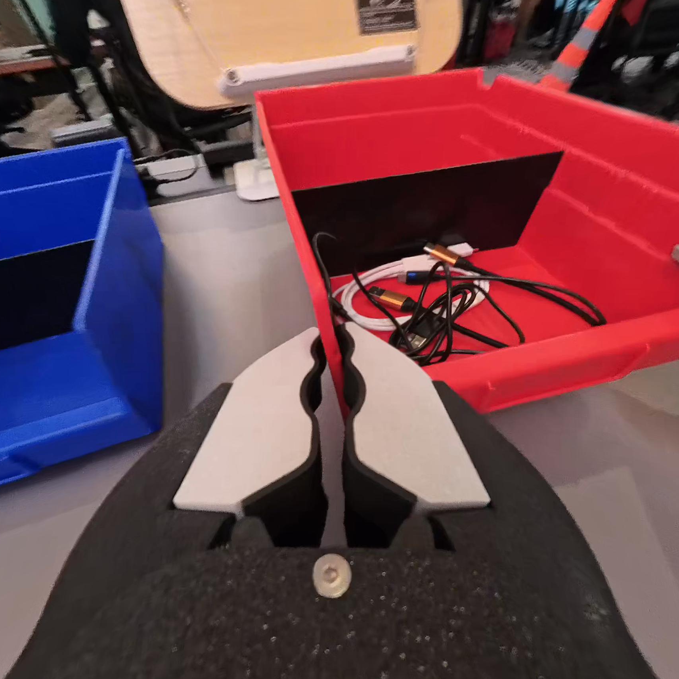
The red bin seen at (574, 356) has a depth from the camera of 13.6 centimetres.
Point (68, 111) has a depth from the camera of 345.0 centimetres.
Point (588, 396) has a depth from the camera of 21.3 centimetres.
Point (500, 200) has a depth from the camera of 24.8 centimetres.
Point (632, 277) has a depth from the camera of 19.9 centimetres.
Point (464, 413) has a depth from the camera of 8.3 centimetres.
